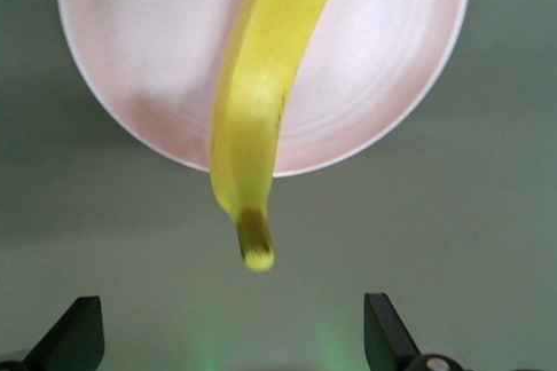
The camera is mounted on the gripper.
- Give the sideways, vertical and forward/back distances from the fingertips to the banana at (284, 37). I need it in centimetres.
= right 2 / up 10 / forward 6
- How far is the plate at (144, 14) from where the fingertips are, in centimetres? Number only.
= 15
